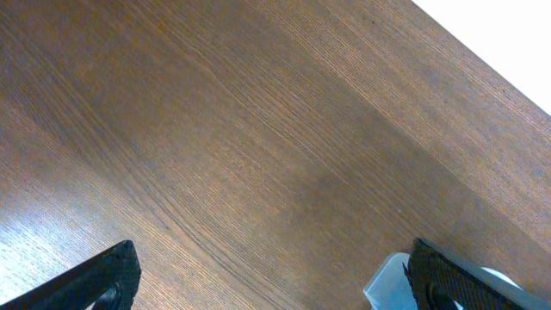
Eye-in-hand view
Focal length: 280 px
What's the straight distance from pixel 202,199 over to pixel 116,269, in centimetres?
The real-world distance between pixel 202,199 and pixel 116,269 is approximately 25.2 cm.
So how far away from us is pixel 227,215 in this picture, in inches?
Pixel 227,215 has a depth from the camera of 13.0 in.
